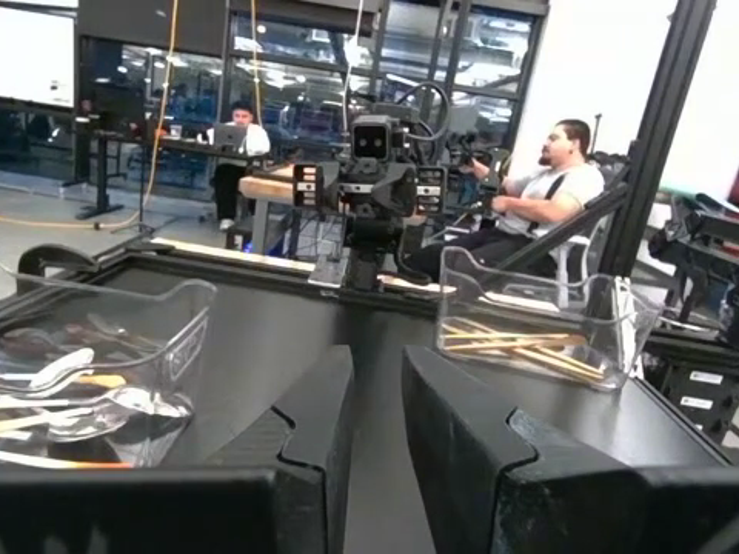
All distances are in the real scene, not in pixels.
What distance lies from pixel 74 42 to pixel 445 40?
120.91 inches

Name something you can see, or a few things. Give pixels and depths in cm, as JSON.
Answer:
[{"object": "bright display", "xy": [16, 50], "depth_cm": 378.9}]

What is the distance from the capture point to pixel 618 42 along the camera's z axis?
3927mm

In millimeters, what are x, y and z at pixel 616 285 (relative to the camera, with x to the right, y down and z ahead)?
(346, 12, 729)

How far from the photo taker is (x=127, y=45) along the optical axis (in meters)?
3.901

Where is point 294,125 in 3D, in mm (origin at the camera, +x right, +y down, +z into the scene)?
(-650, -1302, 4260)

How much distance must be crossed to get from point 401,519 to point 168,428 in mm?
186

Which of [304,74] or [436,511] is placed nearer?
[436,511]

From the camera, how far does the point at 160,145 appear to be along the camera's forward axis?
367.3 centimetres

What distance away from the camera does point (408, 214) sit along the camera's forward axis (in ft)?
1.897

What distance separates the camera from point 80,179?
4363 millimetres

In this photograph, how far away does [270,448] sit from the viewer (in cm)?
6.1

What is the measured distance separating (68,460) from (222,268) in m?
0.461

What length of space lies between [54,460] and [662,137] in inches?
30.72

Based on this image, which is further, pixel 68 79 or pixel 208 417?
pixel 68 79

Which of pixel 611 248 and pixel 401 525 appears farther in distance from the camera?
pixel 611 248

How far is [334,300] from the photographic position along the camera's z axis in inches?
28.92

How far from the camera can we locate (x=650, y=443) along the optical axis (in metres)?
0.493
